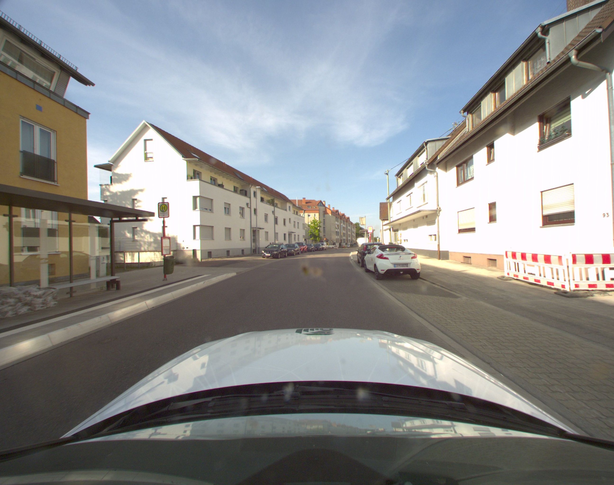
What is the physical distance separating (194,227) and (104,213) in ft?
50.3

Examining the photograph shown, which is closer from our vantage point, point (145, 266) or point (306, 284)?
point (306, 284)

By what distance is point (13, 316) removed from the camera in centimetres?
476

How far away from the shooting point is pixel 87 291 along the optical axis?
746 cm

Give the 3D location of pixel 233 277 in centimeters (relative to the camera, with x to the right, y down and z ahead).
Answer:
(-353, 163, 1042)

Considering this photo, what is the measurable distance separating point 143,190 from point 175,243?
597 cm

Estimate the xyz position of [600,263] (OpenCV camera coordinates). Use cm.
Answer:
(739, 57, 587)

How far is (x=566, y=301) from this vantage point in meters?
5.36

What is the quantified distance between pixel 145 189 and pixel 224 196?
23.8ft

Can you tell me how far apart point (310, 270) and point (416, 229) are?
12.1 metres

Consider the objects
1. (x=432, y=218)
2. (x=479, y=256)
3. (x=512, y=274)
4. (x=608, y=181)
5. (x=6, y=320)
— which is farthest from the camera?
(x=432, y=218)

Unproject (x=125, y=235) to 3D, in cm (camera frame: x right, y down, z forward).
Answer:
(-1803, -59, 2231)

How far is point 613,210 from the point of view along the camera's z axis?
20.0 feet

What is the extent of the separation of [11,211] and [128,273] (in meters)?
4.61

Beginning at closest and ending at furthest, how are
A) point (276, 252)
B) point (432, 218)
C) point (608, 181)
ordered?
point (608, 181)
point (432, 218)
point (276, 252)

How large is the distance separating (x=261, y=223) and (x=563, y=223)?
30.6 meters

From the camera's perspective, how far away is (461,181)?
14.0 m

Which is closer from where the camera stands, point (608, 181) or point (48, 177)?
point (608, 181)

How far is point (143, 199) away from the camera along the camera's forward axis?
22.2 metres

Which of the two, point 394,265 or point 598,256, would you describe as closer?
point 598,256

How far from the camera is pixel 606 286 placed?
575 cm

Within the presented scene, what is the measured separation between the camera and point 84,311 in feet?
16.3

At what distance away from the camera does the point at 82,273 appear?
10500 millimetres
